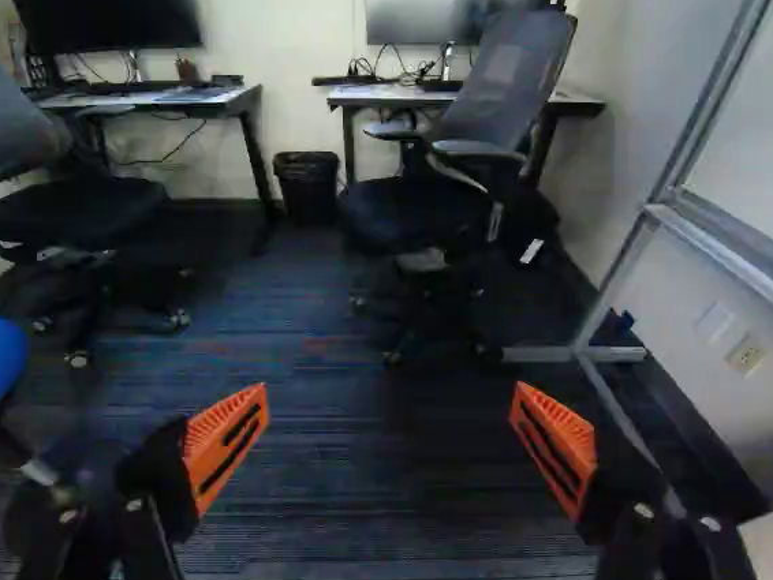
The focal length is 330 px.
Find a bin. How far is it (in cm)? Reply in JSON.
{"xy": [305, 184], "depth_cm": 194.9}
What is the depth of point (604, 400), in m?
1.071
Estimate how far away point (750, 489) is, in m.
0.835
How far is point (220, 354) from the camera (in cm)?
131.0
